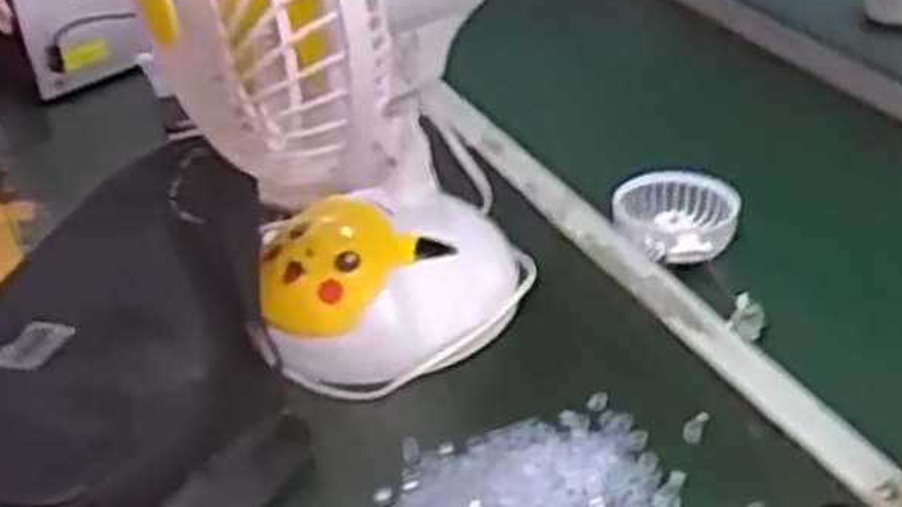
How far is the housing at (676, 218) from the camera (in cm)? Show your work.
Opposite edges: (611, 211), (741, 211)
Actual size ~ 9.6 cm
Size in pixels = 741 - 611 = 130 px
Focal length ~ 1130 px
Distance from the camera = focal length * actual size / size in pixels = 1130 * 9.6 / 130 = 83.4 cm
